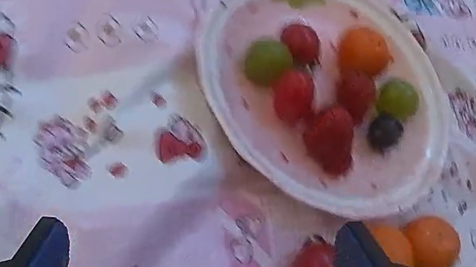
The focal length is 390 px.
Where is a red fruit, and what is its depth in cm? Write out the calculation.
Pixel: (294, 87)
Opposite edges: (292, 68), (292, 124)
Apparent size = 124 - 68 = 56 px
Real size ≈ 3.4 cm
Distance from the camera = focal length × real size / apparent size = 390 × 3.4 / 56 = 23.7 cm
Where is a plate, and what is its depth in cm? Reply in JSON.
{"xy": [388, 184], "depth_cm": 23.3}
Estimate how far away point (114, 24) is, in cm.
23.7
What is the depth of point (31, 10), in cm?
22.5
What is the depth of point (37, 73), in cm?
21.8
